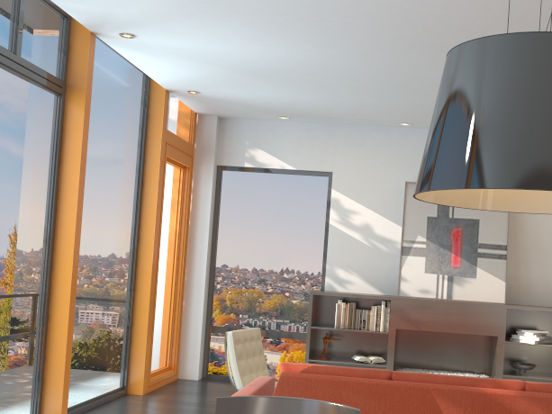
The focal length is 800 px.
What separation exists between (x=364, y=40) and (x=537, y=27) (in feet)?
4.26

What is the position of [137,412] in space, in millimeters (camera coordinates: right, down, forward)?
(-1253, 1863, 7246)

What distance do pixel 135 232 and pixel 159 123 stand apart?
1.15 m

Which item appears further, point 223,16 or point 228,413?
point 223,16

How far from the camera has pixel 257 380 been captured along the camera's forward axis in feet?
17.5

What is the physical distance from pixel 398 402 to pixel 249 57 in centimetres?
348

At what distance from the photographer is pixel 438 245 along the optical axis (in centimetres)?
897

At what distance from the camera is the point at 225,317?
9.64 metres

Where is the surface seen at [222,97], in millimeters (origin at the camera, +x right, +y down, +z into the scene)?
(-553, -1149, 8578)

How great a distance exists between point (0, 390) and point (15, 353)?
1.00ft

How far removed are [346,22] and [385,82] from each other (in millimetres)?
1697

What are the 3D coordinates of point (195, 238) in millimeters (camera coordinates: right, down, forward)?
(-946, 383, 9571)

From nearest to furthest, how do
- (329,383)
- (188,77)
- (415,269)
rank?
(329,383) < (188,77) < (415,269)

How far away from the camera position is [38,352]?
6.27 meters

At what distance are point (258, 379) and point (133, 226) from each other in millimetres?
3305

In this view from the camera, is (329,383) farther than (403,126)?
No

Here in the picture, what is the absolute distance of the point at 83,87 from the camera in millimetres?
6454

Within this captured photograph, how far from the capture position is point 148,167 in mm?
8366

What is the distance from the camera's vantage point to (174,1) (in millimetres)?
5552

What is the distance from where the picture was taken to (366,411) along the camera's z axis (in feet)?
14.7

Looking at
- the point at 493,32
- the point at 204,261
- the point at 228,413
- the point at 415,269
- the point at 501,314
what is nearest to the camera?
the point at 228,413

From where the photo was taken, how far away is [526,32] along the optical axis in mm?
1697

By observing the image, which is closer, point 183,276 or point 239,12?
point 239,12
